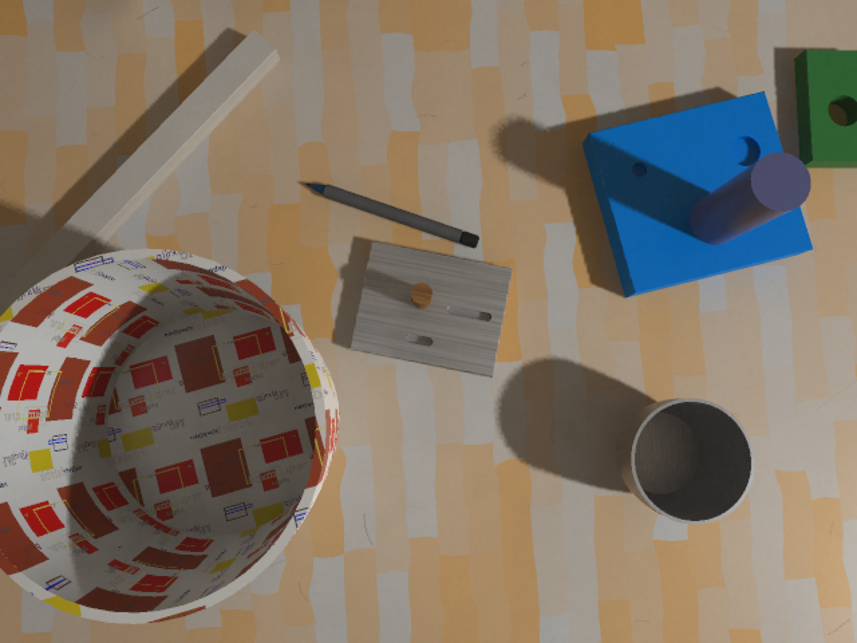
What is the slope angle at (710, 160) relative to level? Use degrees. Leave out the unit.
0
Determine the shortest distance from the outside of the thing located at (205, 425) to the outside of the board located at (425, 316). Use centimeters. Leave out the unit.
1.4
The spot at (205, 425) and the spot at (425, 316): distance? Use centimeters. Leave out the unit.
12.2
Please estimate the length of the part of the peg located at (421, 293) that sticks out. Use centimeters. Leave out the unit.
2.1
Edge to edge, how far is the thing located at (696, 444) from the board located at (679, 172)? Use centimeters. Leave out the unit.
5.5
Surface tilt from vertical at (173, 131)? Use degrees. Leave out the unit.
90
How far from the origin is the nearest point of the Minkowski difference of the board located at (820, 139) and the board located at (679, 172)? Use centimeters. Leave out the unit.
1.6
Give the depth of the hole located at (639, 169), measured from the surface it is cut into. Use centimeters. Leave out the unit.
0.4
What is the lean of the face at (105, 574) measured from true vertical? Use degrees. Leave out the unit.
3
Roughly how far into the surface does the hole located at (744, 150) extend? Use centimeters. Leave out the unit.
0.4
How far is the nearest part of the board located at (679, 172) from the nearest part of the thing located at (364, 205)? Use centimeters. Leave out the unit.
6.7
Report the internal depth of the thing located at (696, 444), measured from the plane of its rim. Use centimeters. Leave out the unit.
4.4
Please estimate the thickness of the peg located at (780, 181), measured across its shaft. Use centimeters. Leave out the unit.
2.5
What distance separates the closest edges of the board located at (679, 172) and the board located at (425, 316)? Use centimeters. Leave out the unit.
5.5
